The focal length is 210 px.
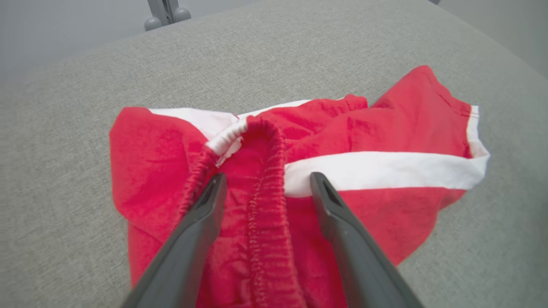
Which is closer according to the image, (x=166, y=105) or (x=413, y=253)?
(x=413, y=253)

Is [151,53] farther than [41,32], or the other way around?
[41,32]

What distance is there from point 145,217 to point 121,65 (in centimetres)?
17.4

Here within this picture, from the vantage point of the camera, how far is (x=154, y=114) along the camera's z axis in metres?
0.11

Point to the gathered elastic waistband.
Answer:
[265,179]

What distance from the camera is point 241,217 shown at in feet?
0.34

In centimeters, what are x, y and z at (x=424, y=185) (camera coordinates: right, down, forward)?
(8.5, 2.1, 11.8)

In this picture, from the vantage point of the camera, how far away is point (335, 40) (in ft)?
0.84

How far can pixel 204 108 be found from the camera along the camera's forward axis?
175 millimetres

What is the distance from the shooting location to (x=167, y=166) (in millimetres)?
108

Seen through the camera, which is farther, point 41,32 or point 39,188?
point 41,32

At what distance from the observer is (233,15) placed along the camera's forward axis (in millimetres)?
279

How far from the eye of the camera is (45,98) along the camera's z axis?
17.3 centimetres

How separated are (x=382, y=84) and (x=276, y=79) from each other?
4.38 inches

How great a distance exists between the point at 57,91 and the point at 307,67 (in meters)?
0.23

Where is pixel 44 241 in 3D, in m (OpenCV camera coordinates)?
(-0.130, 0.054, 0.112)

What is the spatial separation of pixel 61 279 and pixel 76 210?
38 millimetres

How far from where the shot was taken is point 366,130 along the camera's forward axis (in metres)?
0.13
